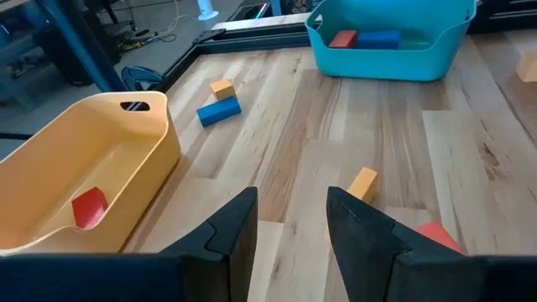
Suppose a hand presses on the camera-view left side of the red block @ column 90, row 205 and shoves it sideways; will the red block @ column 90, row 205 go away from the gripper or toward the gripper?
a) away from the gripper
b) toward the gripper
b
Consider two statements: the small orange block @ column 362, row 190 is to the right of the red block @ column 90, row 205, and the small orange block @ column 362, row 190 is to the left of the red block @ column 90, row 205. Which statement fails, the second claim or the first claim?
a) the first claim
b) the second claim
b
Which edge of the small orange block @ column 362, row 190, right or left as the camera sees it, should a person grab to hold it at the end farthest from the gripper?
a) right
b) left
a
